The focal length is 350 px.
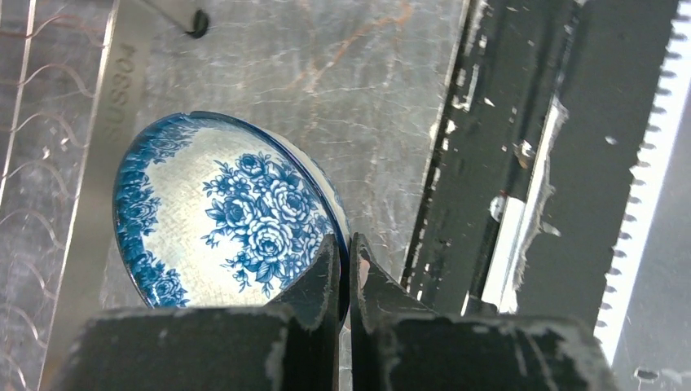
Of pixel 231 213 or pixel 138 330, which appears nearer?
pixel 138 330

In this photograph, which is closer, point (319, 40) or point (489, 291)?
point (489, 291)

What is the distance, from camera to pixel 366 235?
0.819 ft

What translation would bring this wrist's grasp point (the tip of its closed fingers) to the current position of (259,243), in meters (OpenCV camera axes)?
(-0.048, 0.007, 0.043)

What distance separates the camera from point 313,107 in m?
0.262

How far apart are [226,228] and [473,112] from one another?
171 millimetres

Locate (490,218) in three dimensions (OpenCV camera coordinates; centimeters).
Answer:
(9.1, 1.4, 22.7)

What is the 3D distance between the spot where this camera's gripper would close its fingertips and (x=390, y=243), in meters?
0.101

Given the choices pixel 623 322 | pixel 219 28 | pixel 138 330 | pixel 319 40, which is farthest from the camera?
pixel 219 28

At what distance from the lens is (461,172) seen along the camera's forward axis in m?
0.233

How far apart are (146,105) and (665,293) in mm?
396

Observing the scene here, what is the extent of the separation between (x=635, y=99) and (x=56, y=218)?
0.467 metres

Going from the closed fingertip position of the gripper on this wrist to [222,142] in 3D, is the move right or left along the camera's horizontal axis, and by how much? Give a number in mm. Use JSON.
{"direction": "left", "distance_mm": 56}

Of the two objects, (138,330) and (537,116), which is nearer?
(138,330)

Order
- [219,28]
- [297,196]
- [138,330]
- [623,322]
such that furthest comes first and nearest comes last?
[219,28] > [623,322] > [297,196] > [138,330]

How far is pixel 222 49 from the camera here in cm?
28.4

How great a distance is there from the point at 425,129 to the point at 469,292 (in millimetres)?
112

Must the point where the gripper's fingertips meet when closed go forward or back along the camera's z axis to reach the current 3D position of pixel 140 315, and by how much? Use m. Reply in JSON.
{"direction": "back", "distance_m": 0.116}

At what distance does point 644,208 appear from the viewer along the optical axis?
0.204 m

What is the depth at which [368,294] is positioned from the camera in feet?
0.272

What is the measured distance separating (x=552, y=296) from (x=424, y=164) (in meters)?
0.114

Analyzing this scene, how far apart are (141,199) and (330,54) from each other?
0.541 ft

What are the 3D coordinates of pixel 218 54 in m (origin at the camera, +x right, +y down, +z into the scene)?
(-0.107, -0.115, 0.285)

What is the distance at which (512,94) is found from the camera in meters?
0.226

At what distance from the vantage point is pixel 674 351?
199 millimetres

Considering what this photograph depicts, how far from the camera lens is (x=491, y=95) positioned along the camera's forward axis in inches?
9.03

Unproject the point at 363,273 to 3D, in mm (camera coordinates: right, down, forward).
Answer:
(4, 21, 98)
